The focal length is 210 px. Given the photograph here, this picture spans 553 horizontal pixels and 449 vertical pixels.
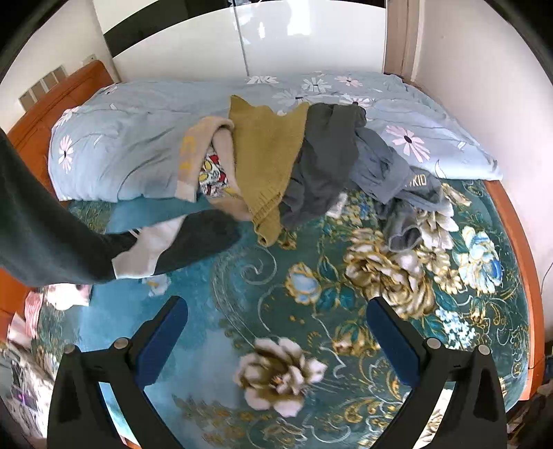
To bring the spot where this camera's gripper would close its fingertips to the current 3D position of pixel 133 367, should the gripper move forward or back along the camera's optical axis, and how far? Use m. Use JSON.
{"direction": "back", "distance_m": 0.078}

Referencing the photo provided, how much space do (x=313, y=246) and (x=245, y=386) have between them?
0.33 m

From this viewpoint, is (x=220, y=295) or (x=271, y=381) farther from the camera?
(x=220, y=295)

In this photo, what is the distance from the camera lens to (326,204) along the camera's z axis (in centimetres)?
47.1

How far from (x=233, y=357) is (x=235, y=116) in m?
0.63

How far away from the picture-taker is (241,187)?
49.3 centimetres

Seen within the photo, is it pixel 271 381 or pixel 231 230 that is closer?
pixel 271 381

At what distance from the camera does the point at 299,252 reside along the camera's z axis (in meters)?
0.45

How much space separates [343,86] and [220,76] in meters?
0.85

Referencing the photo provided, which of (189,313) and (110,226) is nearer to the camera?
(189,313)

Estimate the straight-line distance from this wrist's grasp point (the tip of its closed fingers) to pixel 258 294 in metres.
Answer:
0.31

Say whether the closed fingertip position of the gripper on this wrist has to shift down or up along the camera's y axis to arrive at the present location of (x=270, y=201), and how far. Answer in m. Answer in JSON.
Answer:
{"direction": "up", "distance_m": 0.110}

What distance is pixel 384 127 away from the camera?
0.51 meters

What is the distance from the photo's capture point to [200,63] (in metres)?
0.97

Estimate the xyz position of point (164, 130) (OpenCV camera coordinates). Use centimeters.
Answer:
(-42.0, -40.3, 65.4)

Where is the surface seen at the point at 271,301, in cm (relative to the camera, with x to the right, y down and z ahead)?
(-0.8, 13.0, 41.0)

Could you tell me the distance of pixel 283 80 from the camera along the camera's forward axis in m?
0.79

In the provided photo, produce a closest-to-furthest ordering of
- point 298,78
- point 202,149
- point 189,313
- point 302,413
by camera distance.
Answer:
point 302,413 → point 189,313 → point 202,149 → point 298,78

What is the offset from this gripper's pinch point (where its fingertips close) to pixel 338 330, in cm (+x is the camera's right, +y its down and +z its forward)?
(11.8, 14.1, 23.2)

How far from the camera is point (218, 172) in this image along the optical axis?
52.3 centimetres

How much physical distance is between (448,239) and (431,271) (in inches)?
4.38

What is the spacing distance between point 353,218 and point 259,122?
1.173 feet

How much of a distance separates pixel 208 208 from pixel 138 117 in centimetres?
56.3

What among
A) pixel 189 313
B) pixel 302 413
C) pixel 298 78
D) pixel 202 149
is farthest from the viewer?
pixel 298 78

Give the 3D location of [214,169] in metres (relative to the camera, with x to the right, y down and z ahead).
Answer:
(-0.159, -0.176, 0.523)

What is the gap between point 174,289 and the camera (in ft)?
1.48

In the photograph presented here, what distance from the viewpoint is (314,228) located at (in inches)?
18.81
